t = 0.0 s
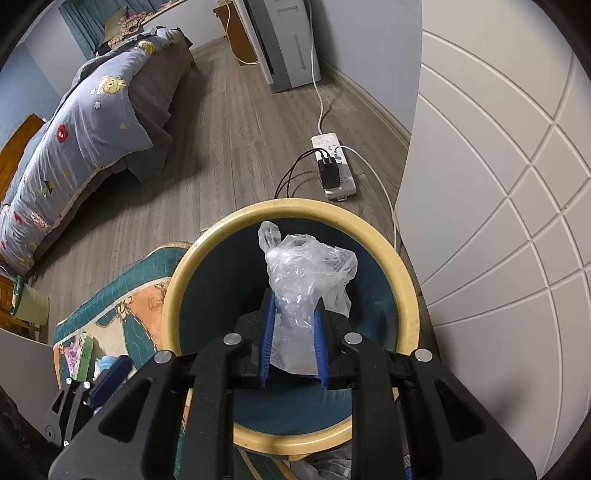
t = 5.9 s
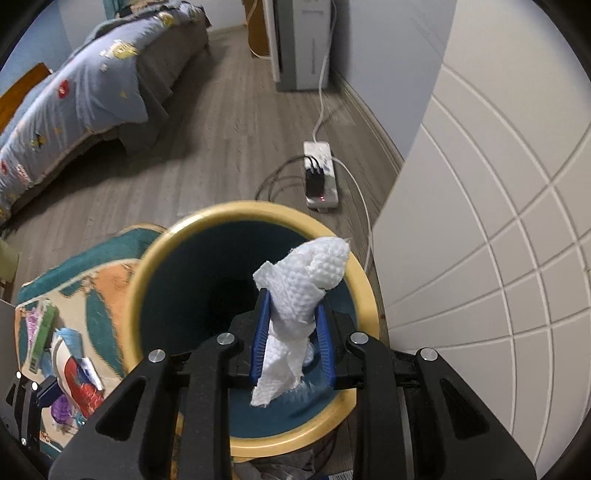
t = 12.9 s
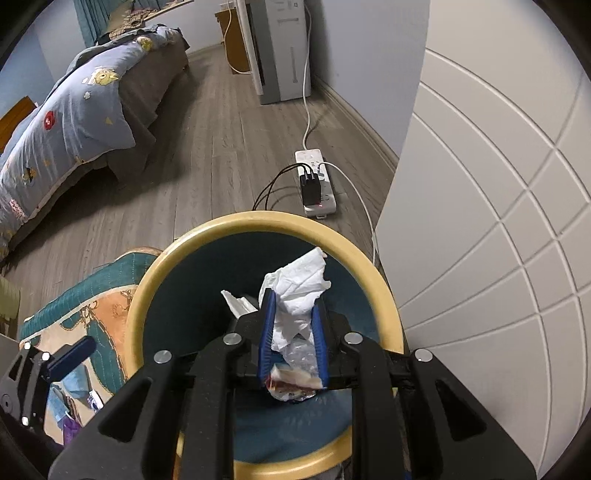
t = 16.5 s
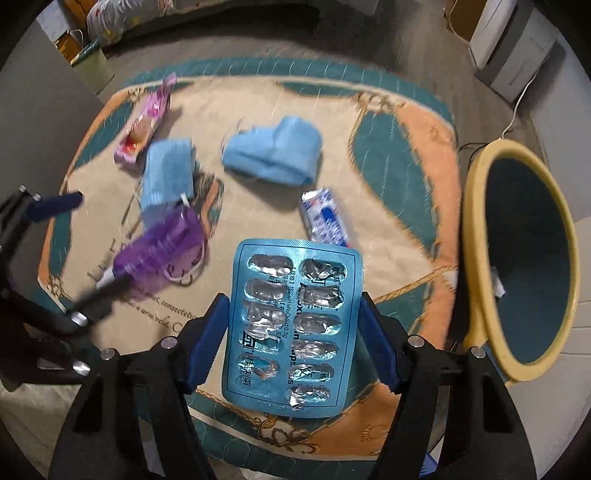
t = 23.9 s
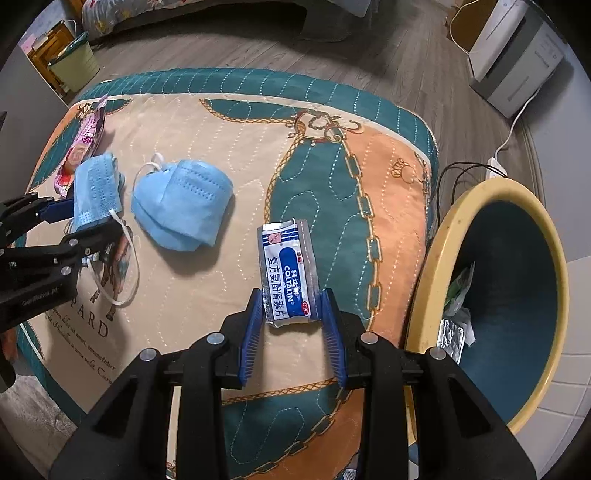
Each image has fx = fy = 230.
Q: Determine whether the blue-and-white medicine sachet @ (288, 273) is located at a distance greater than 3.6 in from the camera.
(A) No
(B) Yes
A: B
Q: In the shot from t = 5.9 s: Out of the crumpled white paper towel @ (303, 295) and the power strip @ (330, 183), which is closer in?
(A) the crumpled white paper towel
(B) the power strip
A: A
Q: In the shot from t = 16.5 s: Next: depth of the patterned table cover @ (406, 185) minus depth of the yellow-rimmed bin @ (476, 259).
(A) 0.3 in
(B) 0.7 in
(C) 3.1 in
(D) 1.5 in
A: D
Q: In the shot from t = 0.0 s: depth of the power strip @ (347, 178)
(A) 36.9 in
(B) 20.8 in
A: B
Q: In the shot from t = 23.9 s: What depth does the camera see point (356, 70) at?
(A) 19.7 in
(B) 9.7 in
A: A
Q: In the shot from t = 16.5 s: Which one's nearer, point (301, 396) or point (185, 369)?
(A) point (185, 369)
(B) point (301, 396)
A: A
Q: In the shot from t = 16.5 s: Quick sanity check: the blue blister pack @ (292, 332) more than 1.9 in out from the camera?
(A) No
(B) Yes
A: B
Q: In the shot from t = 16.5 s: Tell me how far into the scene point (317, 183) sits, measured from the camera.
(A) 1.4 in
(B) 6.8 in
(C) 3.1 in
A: B
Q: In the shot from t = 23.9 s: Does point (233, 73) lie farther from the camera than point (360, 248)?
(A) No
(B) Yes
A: B
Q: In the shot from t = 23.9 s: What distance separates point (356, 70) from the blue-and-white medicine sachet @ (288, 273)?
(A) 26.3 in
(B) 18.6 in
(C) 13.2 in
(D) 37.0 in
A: A
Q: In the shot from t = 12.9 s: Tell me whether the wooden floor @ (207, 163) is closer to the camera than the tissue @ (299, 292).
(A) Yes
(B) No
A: B
